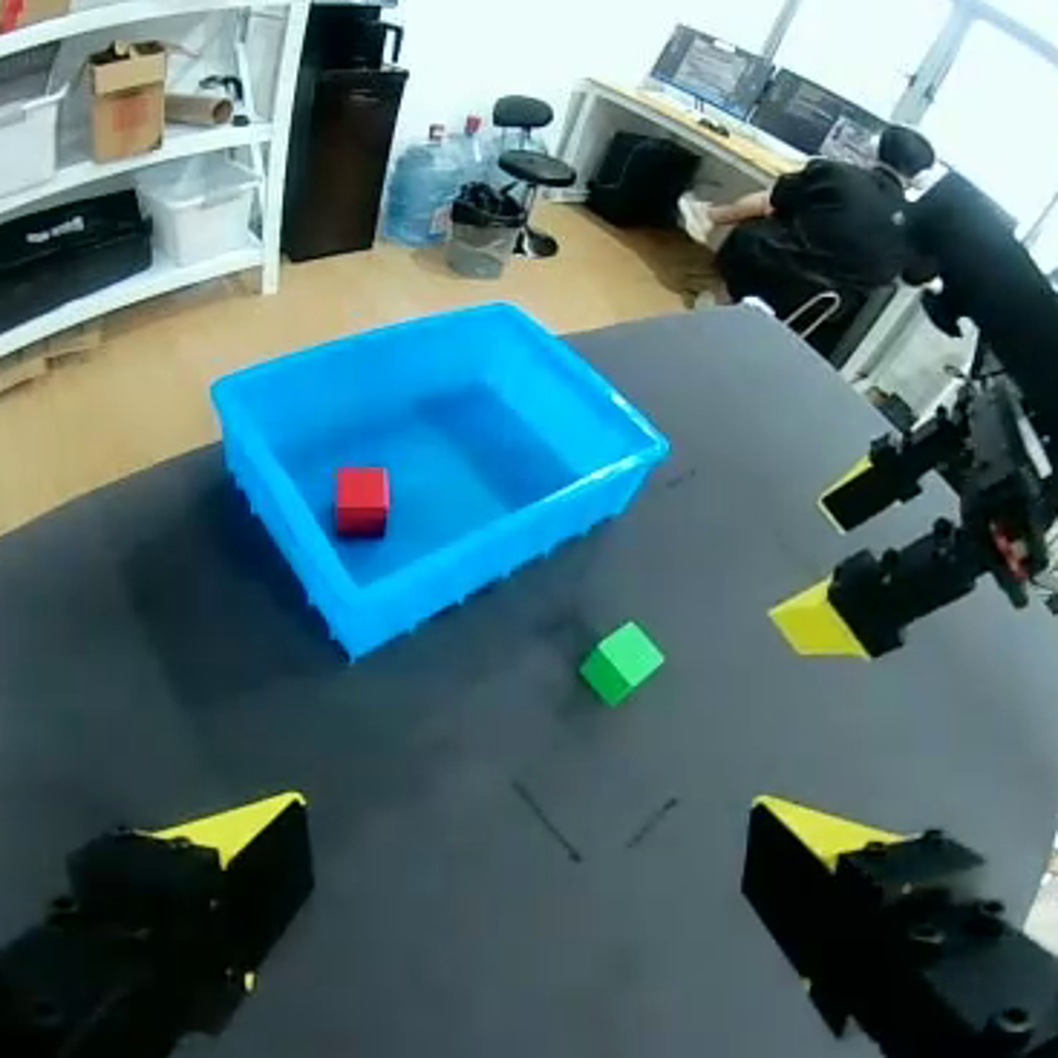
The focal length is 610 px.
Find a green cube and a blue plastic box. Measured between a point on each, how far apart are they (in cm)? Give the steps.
Green cube: at (624, 658), depth ≈ 32.0 cm
Blue plastic box: at (508, 448), depth ≈ 42.2 cm
Difference across the image ≈ 15.0 cm
Depth difference = 42.2 − 32.0 = 10.2 cm
Distance = √(difference across the image² + depth difference²) = √(15.0² + 10.2²) = 18.1 cm
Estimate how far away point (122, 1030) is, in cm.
4.2
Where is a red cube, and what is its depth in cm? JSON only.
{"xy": [361, 505], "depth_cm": 32.3}
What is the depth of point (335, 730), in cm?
28.4
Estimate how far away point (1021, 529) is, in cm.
11.4
